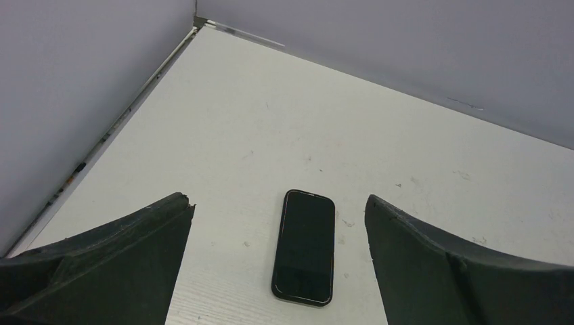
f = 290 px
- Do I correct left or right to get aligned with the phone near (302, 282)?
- right
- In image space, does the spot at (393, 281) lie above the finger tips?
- no
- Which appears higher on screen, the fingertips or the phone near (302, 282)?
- the fingertips
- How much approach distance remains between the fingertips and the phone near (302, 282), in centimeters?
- 3cm
